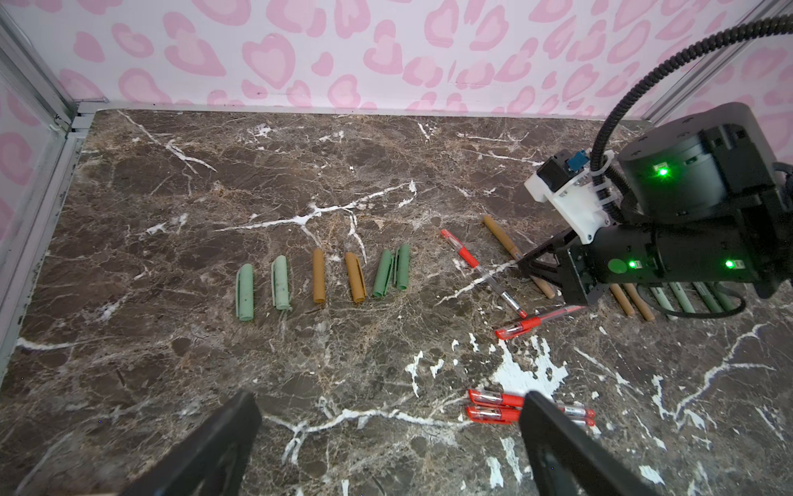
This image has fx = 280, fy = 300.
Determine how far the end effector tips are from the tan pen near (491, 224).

~14.1 in.

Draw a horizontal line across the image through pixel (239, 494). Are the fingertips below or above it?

Above.

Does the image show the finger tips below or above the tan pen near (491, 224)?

Below.

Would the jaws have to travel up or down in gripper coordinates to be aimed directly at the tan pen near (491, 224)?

Down.

